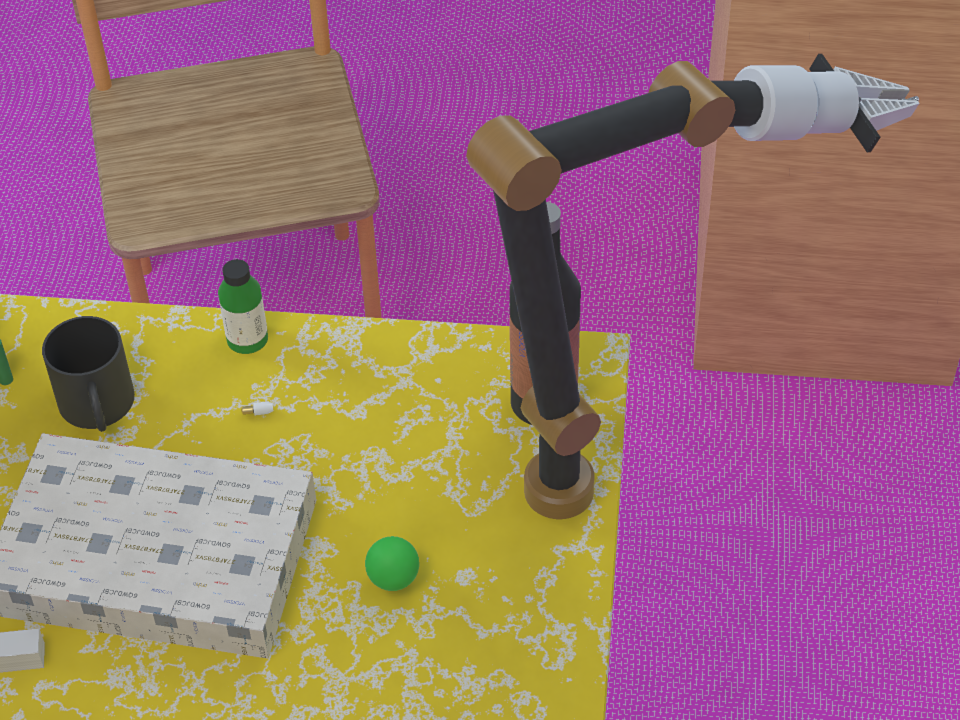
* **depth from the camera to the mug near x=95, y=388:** 2.07 meters
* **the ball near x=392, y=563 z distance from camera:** 1.95 meters
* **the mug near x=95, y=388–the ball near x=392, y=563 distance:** 0.39 meters
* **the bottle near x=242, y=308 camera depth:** 2.15 meters
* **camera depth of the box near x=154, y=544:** 1.97 meters
